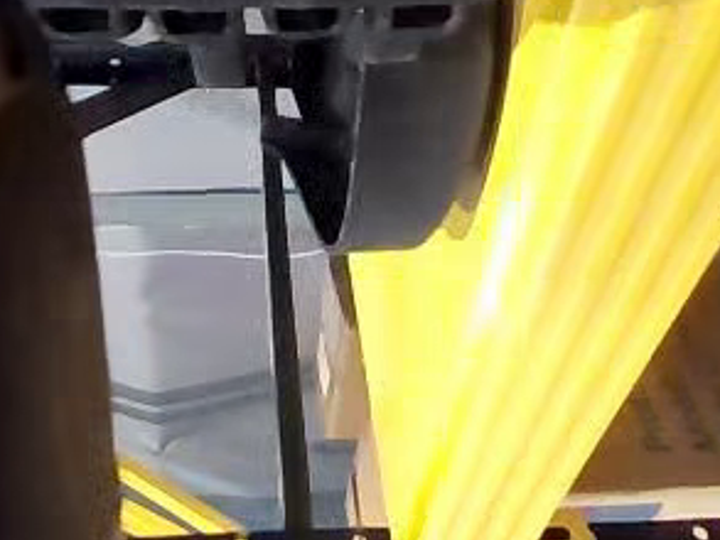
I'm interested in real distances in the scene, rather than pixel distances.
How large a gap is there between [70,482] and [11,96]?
3.4 centimetres

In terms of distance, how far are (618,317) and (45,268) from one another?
15.1cm

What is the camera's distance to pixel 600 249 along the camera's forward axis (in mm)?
165

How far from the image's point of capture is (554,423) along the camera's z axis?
225 millimetres

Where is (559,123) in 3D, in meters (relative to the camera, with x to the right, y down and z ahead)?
(0.036, -0.027, 0.142)

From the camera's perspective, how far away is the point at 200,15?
3.55 inches

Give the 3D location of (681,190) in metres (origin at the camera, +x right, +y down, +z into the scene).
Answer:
(0.059, -0.015, 0.150)

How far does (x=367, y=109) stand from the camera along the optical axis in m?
0.14

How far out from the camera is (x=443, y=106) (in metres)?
0.14

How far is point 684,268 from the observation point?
6.63 inches

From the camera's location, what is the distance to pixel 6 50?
0.05 m

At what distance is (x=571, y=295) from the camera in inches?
7.00

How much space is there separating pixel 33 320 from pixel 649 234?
0.13m

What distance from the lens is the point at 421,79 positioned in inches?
5.40

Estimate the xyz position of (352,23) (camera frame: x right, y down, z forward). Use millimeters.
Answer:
(0, -32, 95)
